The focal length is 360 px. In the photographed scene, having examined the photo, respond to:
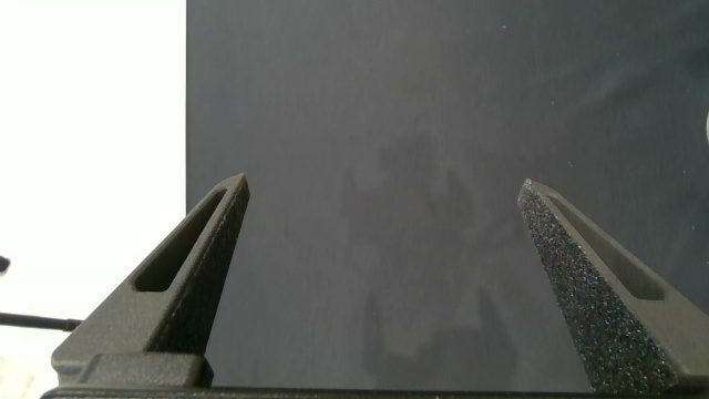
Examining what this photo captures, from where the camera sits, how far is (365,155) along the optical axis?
39.2 centimetres

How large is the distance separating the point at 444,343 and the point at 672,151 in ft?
0.882

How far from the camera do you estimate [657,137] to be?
0.328 meters

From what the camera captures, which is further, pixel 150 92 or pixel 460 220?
pixel 150 92

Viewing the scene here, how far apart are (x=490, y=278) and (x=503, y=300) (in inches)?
0.86

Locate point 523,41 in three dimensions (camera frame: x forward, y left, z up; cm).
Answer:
(38.8, -18.4, 17.1)

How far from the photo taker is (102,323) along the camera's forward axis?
6.8cm

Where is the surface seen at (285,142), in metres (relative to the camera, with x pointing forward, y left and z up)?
(0.415, 0.079, 0.065)

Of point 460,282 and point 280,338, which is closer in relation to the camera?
point 460,282

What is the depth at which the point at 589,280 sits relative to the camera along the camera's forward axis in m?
0.087

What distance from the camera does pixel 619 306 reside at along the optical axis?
7.6cm

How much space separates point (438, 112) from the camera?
38.8 cm

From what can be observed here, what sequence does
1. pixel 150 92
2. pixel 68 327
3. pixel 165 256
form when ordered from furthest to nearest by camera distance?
pixel 150 92, pixel 68 327, pixel 165 256

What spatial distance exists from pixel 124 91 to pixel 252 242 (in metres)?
0.308

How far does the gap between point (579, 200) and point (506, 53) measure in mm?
175

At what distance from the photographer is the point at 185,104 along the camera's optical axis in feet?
1.514

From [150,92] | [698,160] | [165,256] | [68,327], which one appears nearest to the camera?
[165,256]

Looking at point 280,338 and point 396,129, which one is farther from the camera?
point 396,129

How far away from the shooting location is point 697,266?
0.292 meters

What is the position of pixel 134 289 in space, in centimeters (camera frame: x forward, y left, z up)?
(7.6, 4.7, -1.9)

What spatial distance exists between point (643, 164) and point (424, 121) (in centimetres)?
20.4

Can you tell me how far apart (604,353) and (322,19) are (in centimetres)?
45.6

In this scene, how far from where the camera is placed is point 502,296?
32.1 cm
